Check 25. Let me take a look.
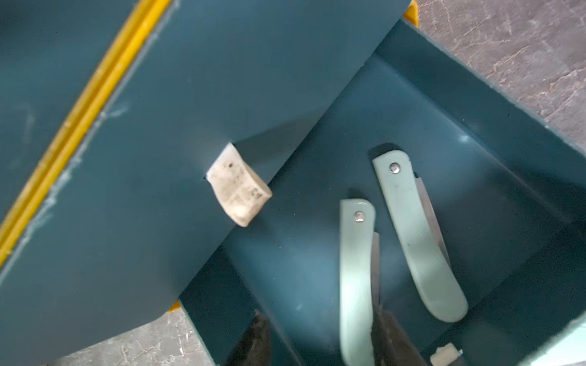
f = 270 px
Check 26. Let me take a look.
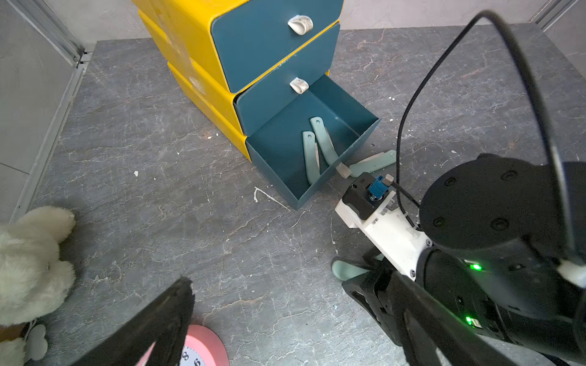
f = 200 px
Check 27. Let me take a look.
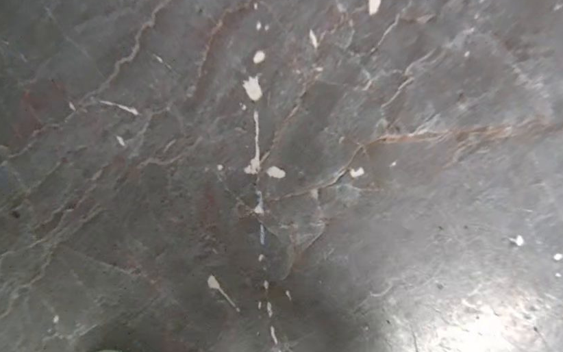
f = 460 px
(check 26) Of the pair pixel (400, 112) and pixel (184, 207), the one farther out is pixel (400, 112).
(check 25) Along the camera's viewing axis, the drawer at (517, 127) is 10.5 centimeters out.
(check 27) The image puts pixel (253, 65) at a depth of 11.8 centimeters.
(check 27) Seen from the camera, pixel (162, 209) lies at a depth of 11.9 centimeters.
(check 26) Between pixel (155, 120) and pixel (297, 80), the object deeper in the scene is pixel (155, 120).
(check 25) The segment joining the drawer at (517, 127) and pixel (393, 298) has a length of 11.2 centimeters.
